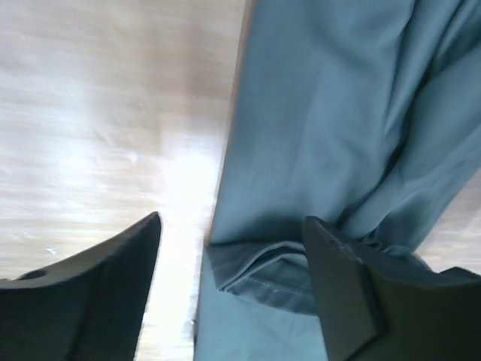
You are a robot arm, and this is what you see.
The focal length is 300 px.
If the gripper moves 9.9 cm in the direction it points, is it still short of the grey cloth at <356, 131>, or not?
No
L/R offset to the grey cloth at <356, 131> from the tips? In centimeters, please. Just the number. Count right as positive.
7.5
